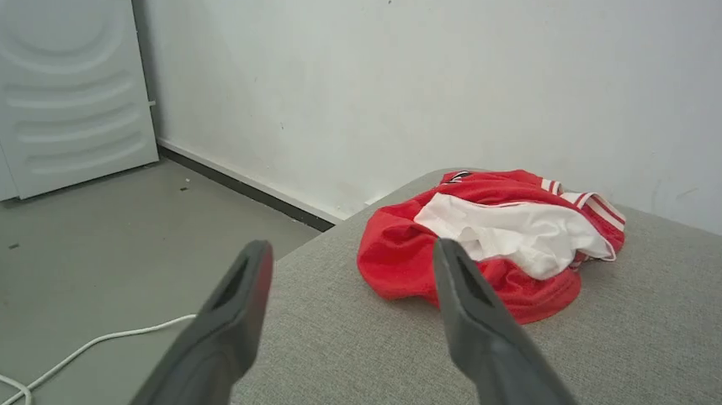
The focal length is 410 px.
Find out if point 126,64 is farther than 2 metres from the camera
no
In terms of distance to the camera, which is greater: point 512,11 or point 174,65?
point 174,65
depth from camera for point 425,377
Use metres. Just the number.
0.28
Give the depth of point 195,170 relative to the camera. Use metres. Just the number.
1.52
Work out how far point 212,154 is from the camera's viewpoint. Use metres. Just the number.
1.40
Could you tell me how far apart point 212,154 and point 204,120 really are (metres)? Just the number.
0.11
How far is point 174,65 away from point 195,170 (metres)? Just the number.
0.37
